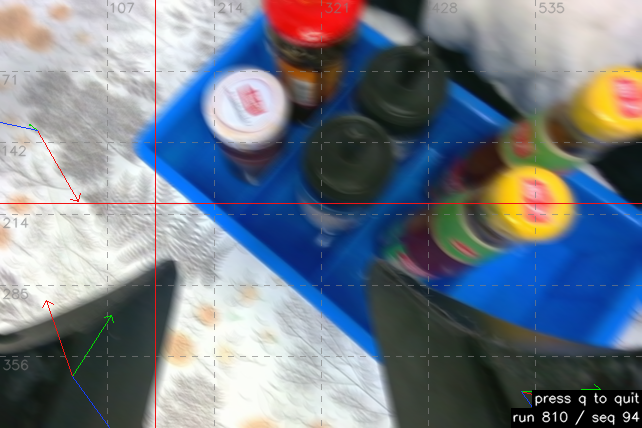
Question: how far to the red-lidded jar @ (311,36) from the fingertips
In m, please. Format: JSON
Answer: {"result_m": 0.168}

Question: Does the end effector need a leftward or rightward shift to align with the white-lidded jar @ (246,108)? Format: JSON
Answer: {"result": "left"}

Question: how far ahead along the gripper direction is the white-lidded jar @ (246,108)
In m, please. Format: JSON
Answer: {"result_m": 0.158}

